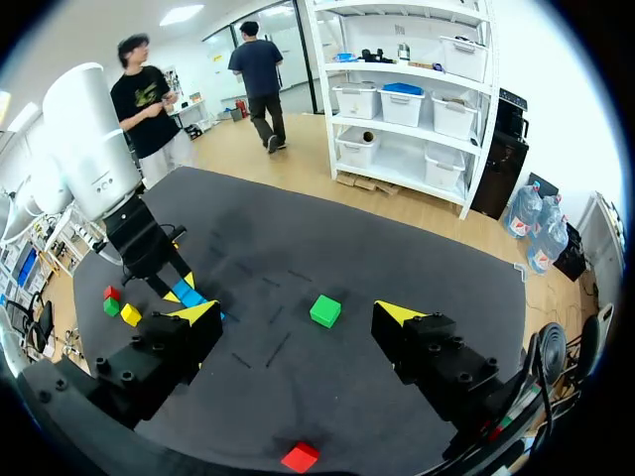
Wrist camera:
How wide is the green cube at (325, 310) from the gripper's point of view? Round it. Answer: 4 cm
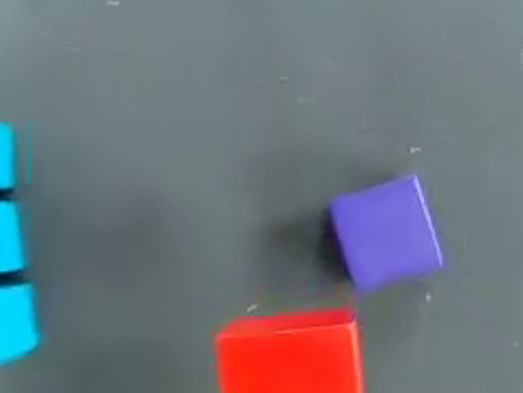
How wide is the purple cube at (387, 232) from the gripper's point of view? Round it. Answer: 3 cm
